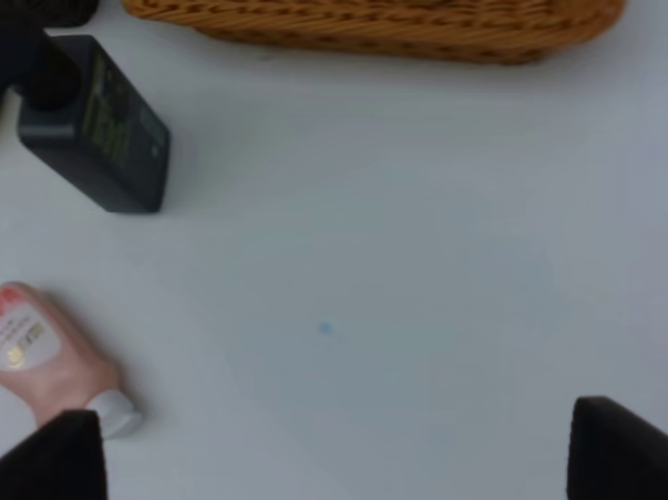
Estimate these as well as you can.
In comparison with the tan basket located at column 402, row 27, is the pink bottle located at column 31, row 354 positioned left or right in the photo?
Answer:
Left
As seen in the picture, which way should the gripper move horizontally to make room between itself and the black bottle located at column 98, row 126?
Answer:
Right
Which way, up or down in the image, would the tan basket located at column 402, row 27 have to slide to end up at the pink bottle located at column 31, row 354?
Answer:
Down
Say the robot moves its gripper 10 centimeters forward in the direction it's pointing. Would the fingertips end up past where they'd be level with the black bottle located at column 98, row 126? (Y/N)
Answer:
N
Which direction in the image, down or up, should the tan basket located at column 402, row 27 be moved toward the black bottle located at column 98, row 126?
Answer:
Down
